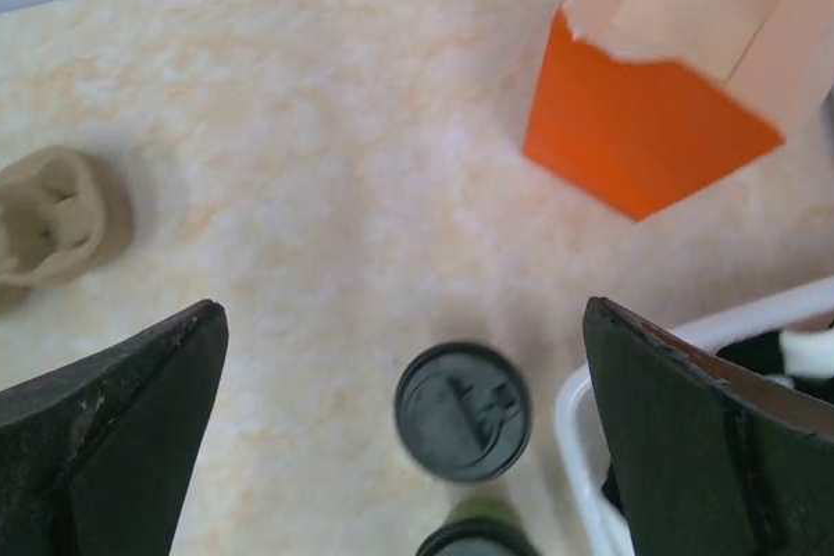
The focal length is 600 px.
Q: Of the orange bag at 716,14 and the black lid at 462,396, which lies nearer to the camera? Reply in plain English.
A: In the comparison between the orange bag at 716,14 and the black lid at 462,396, the closer to the camera is the black lid.
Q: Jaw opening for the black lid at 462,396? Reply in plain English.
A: The physical width of the black lid at 462,396 comes out to 8.6 cm.
